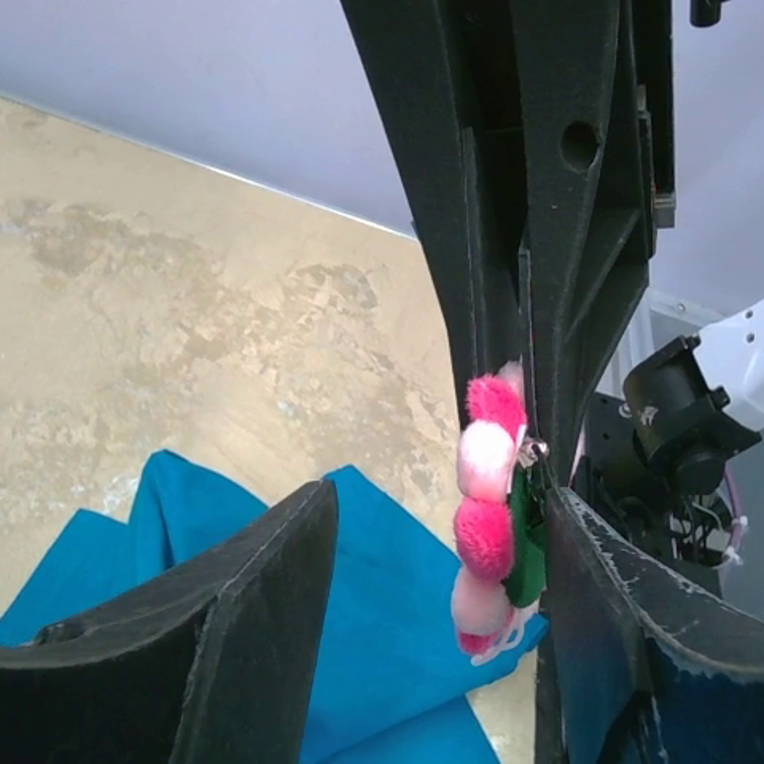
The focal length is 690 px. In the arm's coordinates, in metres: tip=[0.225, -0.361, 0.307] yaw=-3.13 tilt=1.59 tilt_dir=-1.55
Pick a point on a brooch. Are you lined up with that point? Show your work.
Brooch: pixel (487, 511)
Spot straight below the gripper: (439, 498)
Gap right in the picture ≈ 0.009 m
Gap up in the picture ≈ -0.006 m
Picture right, in the arm's axes = (cos(yaw), sin(yaw)) = (cos(-3.13), sin(-3.13)) = (-1.000, -0.012)
Picture up, in the arm's axes = (-sin(yaw), cos(yaw)) = (0.012, -1.000)
Move = gap right × picture right + gap up × picture up = 0.009 × (-1.000, -0.012) + (-0.006) × (0.012, -1.000) = (-0.009, 0.006) m
Target = tip + move = (0.225, -0.361) + (-0.009, 0.006) = (0.216, -0.355) m
Distance to move = √((-0.009)² + 0.006²) = 0.011 m
Lined up (within 0.02 m)? 0.011 < 0.02, so yes
